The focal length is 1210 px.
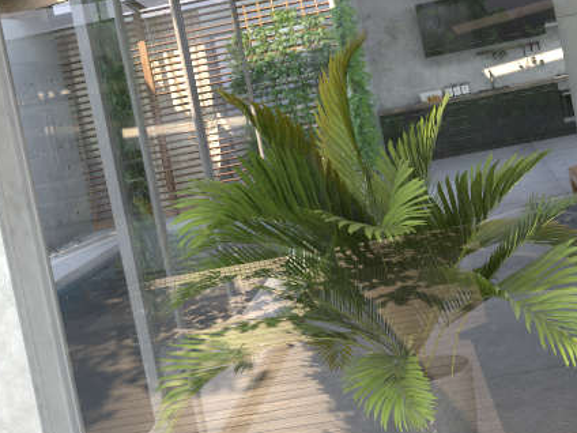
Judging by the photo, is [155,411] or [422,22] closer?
[422,22]

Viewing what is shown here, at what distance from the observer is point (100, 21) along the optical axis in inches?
129

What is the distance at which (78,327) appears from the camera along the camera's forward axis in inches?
134

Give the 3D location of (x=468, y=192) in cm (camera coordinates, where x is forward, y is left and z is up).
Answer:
(320, -48, 6)

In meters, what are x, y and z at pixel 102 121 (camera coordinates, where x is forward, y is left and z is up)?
(3.31, 0.51, 0.26)

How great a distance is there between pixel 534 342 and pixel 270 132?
2.94ft

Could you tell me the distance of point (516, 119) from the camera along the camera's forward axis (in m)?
3.16

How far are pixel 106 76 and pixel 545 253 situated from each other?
127cm

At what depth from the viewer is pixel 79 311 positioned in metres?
3.40

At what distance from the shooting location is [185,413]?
340cm

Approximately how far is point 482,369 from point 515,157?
58 cm

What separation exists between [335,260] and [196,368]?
1.61 ft

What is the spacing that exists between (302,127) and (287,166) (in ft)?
0.38

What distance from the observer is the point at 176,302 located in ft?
11.0

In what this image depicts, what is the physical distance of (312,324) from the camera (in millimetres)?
3315

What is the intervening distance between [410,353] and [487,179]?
515 millimetres

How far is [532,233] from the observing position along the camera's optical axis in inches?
126

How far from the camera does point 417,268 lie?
325cm

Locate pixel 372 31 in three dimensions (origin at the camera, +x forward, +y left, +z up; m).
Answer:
(3.18, -0.22, 0.49)
